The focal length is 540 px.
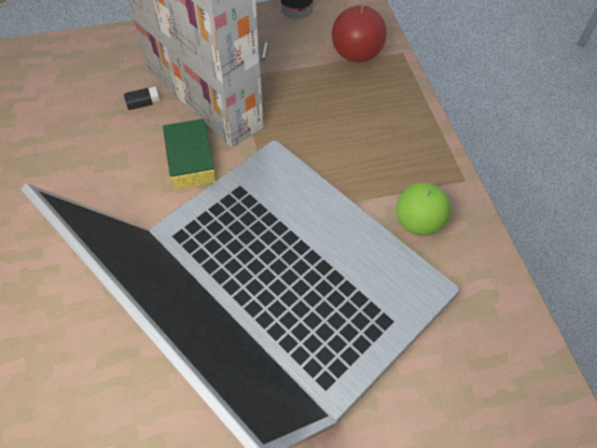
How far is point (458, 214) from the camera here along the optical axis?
0.701m

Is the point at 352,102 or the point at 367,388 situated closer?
the point at 367,388

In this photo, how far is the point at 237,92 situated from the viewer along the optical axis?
684 millimetres

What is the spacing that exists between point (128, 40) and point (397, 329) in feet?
2.060

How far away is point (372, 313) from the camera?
61.2cm

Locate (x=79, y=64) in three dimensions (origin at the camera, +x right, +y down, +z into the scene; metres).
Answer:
(-0.341, -0.248, 0.843)

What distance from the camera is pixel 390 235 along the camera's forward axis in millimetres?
668

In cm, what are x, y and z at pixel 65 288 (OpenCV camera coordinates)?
(-27.5, 7.7, 63.9)

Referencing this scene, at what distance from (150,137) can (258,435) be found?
19.73 inches

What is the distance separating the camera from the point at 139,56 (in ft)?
2.805

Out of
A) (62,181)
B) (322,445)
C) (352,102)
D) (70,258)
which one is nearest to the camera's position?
(322,445)

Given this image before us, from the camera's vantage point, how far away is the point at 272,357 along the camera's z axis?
0.581 metres

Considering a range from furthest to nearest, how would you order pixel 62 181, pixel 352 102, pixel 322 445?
pixel 352 102 > pixel 62 181 > pixel 322 445

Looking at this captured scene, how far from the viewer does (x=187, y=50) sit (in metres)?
0.677

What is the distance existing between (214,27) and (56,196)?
0.799 ft

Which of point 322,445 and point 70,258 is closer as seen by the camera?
point 322,445

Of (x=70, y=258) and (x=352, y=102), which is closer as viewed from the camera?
(x=70, y=258)

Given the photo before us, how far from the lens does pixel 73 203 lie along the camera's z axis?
21.19 inches

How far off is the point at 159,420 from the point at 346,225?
1.013ft

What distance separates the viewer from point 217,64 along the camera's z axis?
63.5 cm

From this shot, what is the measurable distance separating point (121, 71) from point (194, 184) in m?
0.258

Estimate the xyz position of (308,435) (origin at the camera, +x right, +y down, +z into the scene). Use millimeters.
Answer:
(8, 179, 458)

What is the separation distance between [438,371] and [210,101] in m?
0.439
